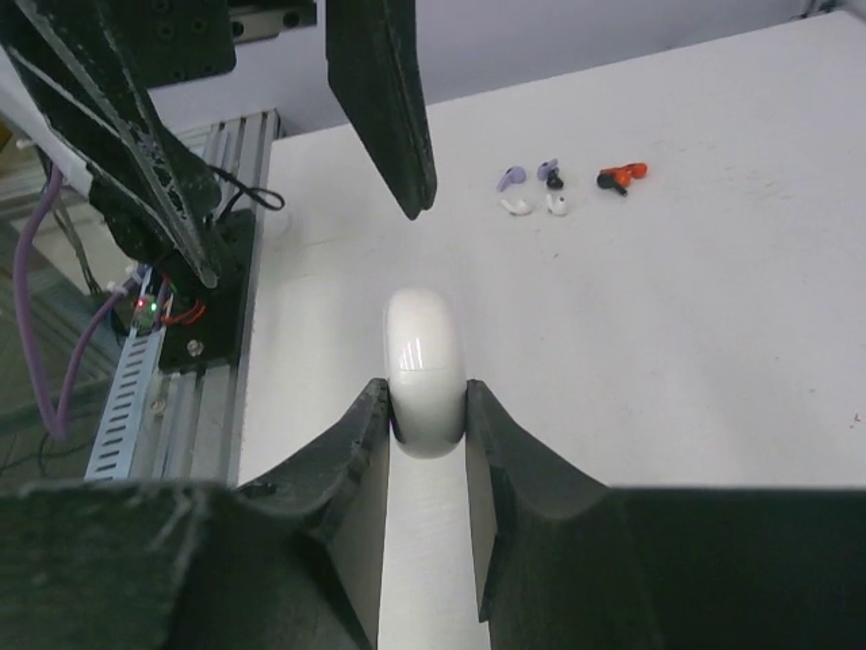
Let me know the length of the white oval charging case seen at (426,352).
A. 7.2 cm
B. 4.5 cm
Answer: B
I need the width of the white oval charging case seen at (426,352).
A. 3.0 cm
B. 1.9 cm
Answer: B
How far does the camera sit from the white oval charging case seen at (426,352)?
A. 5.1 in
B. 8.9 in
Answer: A
